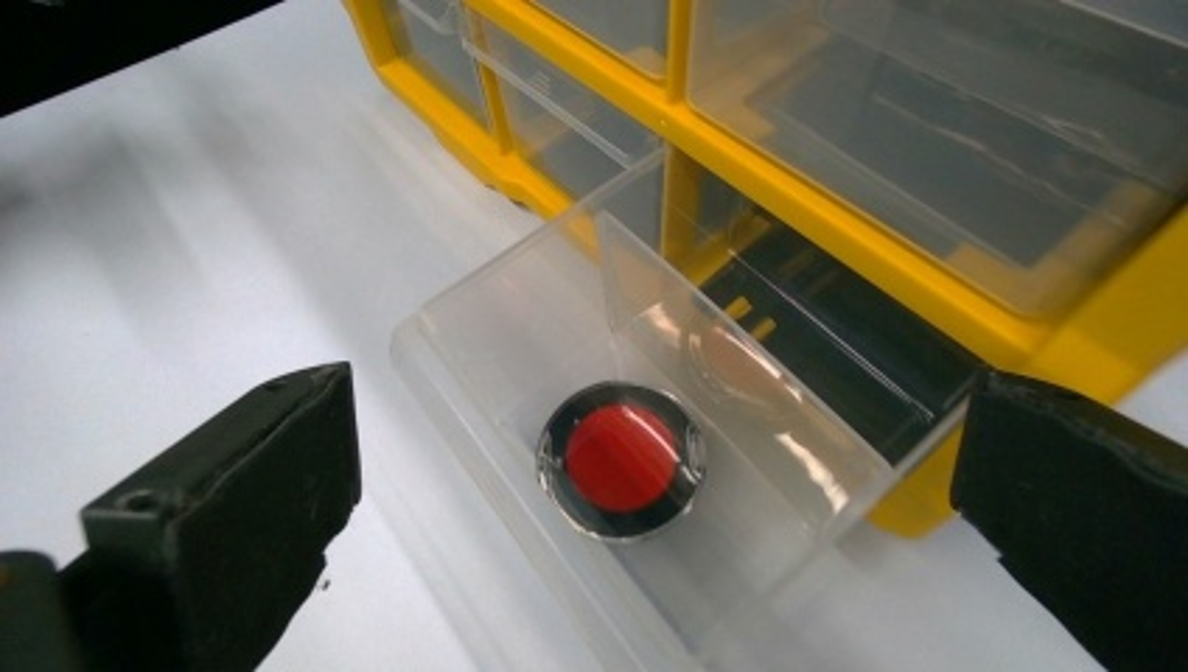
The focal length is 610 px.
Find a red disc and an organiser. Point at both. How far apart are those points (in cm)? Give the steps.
Red disc: pixel (620, 455), depth ~ 22.2 cm
Organiser: pixel (984, 119), depth ~ 12.2 cm
Difference across the image ~ 11.1 cm
Depth difference = 22.2 - 12.2 = 10.0 cm
Total distance = sqrt(difference across the image**2 + depth difference**2) = sqrt(11.1**2 + 10.0**2) = 14.9 cm
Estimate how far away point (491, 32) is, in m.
0.246
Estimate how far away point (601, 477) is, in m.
0.219
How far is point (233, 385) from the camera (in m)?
0.288
